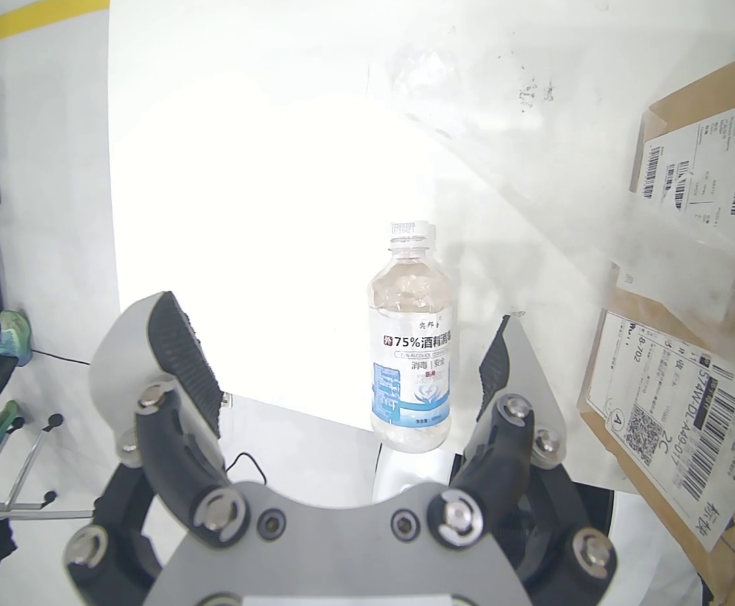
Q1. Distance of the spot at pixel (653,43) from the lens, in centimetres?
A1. Roughly 20.7 centimetres

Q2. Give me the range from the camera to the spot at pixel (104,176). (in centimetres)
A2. Roughly 101.3 centimetres

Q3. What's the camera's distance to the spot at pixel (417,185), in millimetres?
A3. Roughly 260 millimetres

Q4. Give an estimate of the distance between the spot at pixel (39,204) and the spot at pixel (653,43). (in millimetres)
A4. Roughly 1778 millimetres

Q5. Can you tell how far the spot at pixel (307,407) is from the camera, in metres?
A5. Roughly 0.332 metres

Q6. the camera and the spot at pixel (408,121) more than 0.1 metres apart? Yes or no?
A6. Yes

